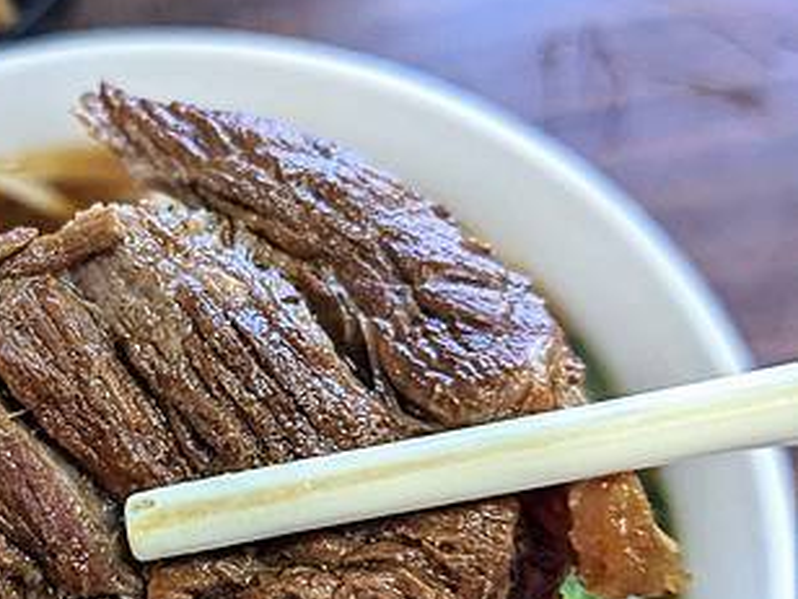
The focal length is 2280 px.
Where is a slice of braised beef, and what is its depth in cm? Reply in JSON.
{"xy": [172, 400], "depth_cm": 20.8}
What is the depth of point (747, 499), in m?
0.24
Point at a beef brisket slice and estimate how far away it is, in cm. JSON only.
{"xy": [395, 294], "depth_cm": 21.3}
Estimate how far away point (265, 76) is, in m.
0.28
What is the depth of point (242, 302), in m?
0.21
